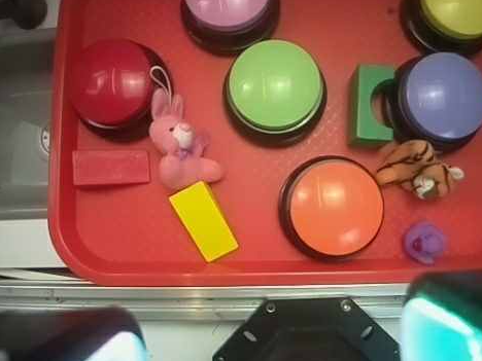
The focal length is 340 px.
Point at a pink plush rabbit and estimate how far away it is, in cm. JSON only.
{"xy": [179, 147], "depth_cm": 25.2}
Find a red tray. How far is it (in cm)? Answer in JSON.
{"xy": [284, 261], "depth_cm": 28.6}
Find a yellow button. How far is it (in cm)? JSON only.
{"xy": [460, 0], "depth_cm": 27.0}
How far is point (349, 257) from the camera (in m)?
0.271
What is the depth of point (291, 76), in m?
0.257
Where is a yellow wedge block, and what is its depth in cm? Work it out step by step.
Location: (202, 221)
Edge pixels: (186, 188), (221, 256)
Apparent span = √((221 − 186)² + (256 − 188)²) = 76 px
Actual span ≈ 6.3 cm
Distance from the camera = focal length × actual span / apparent span = 340 × 6.3 / 76 = 28.2 cm
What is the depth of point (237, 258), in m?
0.286
